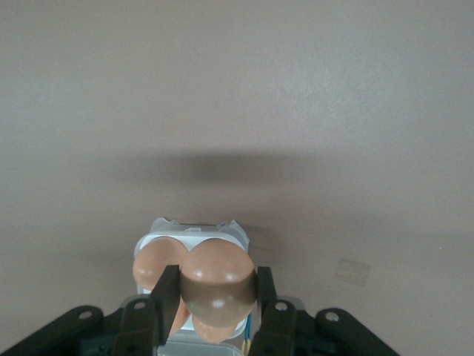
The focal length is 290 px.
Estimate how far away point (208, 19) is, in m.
0.250
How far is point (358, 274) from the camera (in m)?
0.269
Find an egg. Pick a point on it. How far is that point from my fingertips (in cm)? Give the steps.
Where the fingertips would meet: pixel (219, 283), depth ≈ 16.4 cm
Egg: pixel (211, 334), depth ≈ 16.5 cm
Ahead = object depth - fingertip depth = 16.5 - 16.4 = 0.1 cm
Right of the fingertips ≈ -0.5 cm
Down from the fingertips ≈ 3.0 cm
Total distance = √(ahead² + right² + down²) = √(0.1² + (-0.5)² + 3.0²) = 3.0 cm
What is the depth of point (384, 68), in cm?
23.8
